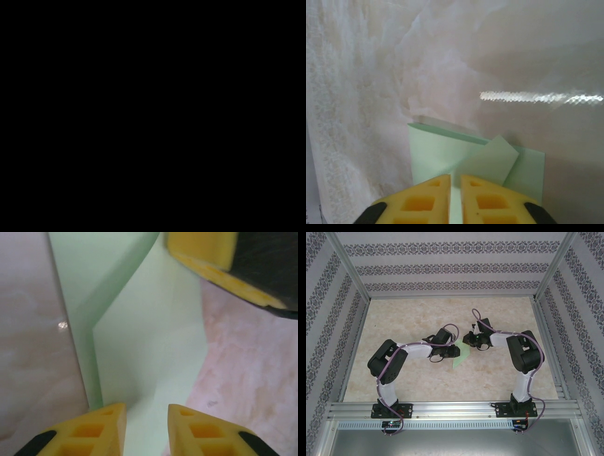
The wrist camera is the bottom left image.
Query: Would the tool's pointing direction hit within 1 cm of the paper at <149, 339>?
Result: no
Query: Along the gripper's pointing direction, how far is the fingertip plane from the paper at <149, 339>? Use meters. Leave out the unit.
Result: 0.034
